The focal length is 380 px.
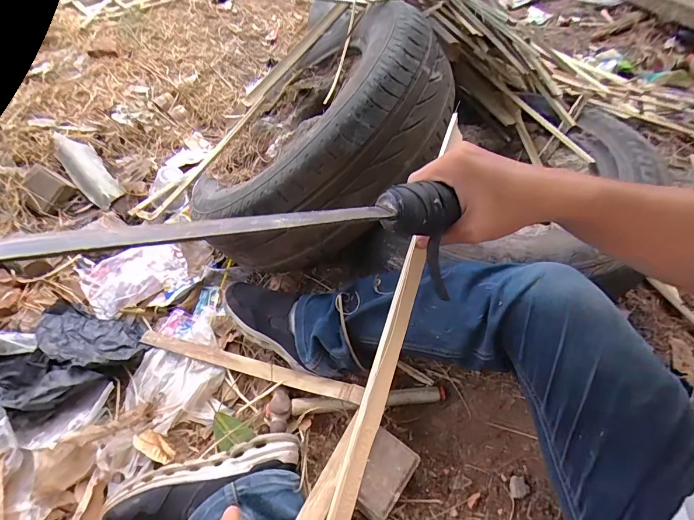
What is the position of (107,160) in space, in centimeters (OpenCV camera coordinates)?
(-69.9, -29.0, 109.7)

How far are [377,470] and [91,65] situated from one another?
1.55 metres

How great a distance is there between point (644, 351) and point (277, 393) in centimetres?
51.6

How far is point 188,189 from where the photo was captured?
40.74 inches

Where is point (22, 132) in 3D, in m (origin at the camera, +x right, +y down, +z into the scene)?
(-0.916, -0.360, 1.060)

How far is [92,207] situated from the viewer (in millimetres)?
990

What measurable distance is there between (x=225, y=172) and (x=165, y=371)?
42.6 centimetres

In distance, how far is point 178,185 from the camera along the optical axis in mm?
949

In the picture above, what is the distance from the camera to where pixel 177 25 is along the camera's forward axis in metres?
1.53

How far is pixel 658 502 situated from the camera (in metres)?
0.40

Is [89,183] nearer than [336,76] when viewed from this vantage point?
No

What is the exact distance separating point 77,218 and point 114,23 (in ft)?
3.30

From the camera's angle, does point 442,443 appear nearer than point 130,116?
Yes

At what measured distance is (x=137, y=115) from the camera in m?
1.18

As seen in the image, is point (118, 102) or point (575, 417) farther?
point (118, 102)

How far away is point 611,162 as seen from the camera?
736 mm

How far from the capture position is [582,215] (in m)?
0.30

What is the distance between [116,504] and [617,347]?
65.8 cm

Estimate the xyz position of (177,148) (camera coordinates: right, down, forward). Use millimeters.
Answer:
(-509, -335, 1130)

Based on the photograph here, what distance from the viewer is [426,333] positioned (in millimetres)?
537

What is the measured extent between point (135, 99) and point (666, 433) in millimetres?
1504

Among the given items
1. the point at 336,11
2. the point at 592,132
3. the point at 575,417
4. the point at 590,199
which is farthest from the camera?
the point at 336,11

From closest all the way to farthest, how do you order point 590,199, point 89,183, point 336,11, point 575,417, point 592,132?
point 590,199, point 575,417, point 592,132, point 336,11, point 89,183
